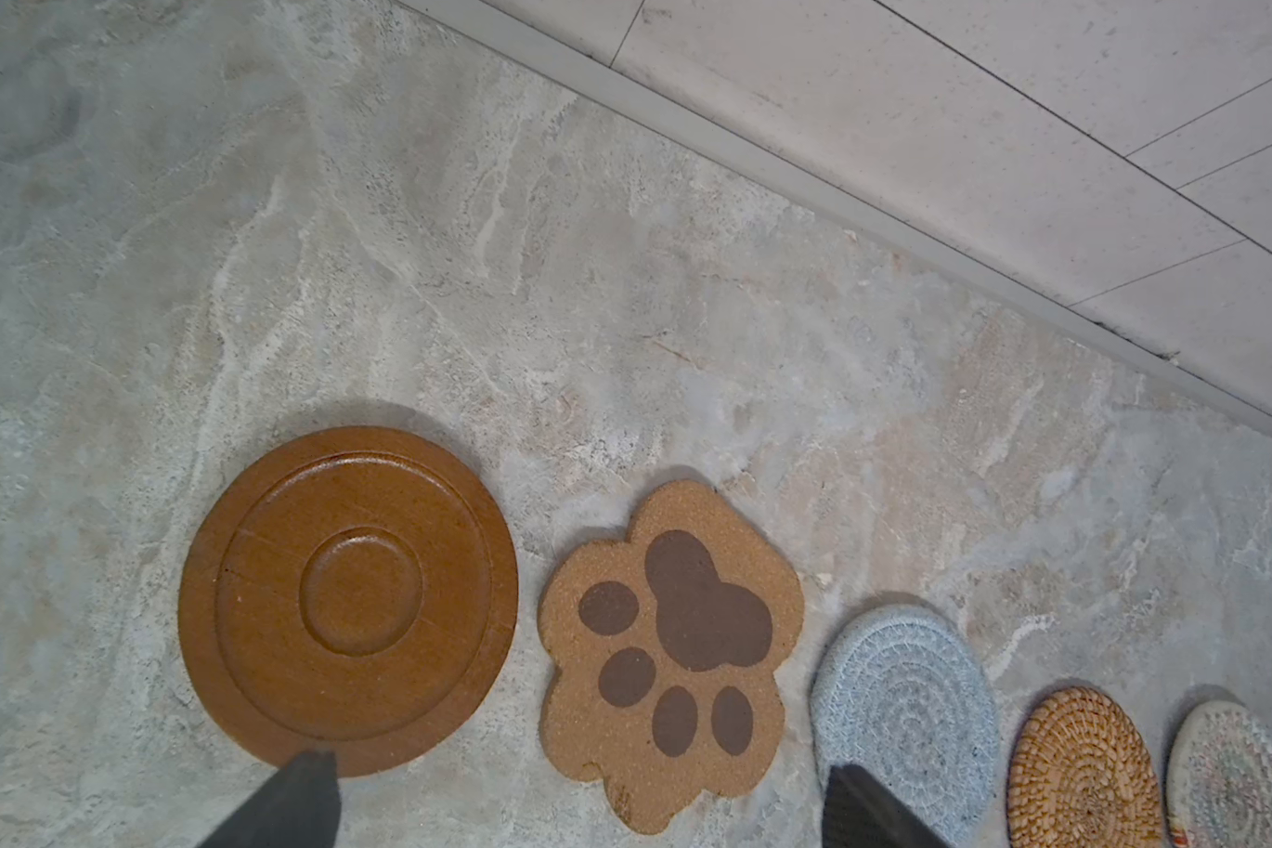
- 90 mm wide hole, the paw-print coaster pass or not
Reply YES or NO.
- NO.
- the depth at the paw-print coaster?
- Roughly 254 mm.
